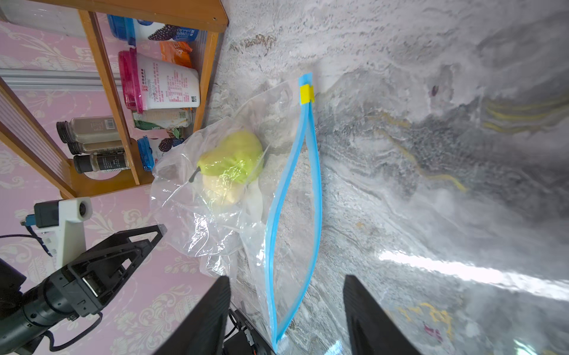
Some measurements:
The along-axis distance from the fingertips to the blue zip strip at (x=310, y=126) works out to 12.1 cm.
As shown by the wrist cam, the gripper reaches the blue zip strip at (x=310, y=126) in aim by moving up.
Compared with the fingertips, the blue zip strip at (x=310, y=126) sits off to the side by 2.3 cm right.
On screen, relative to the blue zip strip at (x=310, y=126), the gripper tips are lower.
